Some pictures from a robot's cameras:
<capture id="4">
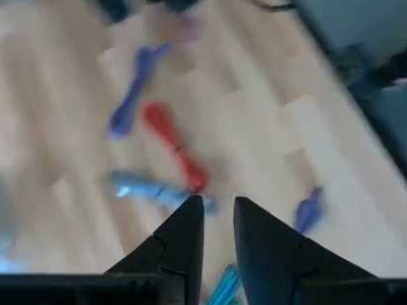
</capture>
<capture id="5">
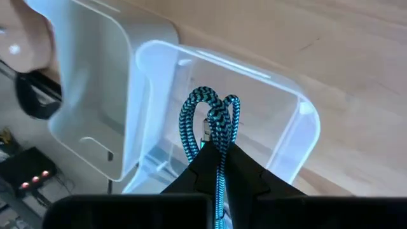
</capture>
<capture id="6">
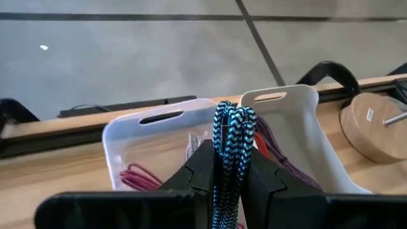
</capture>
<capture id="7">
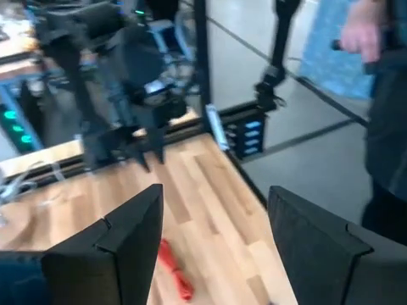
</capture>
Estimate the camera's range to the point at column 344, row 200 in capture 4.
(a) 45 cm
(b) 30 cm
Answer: a
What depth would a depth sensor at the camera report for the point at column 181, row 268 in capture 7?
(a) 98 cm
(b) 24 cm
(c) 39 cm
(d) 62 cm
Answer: d
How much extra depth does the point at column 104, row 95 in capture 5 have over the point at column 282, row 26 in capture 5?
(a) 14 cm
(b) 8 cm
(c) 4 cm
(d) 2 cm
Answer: a
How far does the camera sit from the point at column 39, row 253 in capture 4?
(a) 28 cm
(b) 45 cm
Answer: b
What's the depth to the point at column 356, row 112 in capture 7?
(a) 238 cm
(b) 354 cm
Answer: a
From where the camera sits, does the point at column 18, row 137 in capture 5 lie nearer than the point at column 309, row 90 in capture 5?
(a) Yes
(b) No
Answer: b
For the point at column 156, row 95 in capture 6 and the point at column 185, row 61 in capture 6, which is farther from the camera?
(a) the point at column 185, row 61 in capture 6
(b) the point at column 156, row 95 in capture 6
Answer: a
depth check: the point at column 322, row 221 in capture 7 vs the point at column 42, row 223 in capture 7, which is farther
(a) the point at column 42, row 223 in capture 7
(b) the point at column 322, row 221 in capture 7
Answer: a
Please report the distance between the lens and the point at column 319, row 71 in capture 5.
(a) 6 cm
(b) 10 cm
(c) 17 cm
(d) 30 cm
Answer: c
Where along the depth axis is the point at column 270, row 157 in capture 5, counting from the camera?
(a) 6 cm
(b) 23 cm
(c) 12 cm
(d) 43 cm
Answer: b
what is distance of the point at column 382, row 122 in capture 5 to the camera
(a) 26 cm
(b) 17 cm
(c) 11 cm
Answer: b
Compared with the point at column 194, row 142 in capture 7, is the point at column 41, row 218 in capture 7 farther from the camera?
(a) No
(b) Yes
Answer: a
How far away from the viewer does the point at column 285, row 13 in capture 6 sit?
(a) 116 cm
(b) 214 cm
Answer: b
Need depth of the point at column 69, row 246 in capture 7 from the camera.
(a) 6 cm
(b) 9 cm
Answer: a
